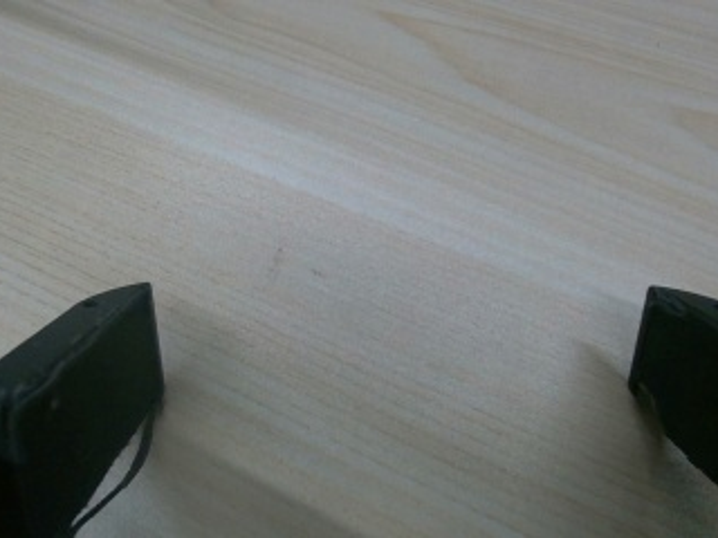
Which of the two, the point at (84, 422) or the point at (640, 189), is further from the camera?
The point at (640, 189)
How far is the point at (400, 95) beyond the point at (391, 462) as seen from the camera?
About 0.041 meters
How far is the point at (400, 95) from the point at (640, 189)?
About 0.066 meters
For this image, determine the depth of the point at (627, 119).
About 0.132 meters
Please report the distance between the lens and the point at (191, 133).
About 0.128 meters
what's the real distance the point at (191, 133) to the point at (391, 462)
About 0.095 meters
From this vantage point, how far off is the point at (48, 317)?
About 0.104 meters
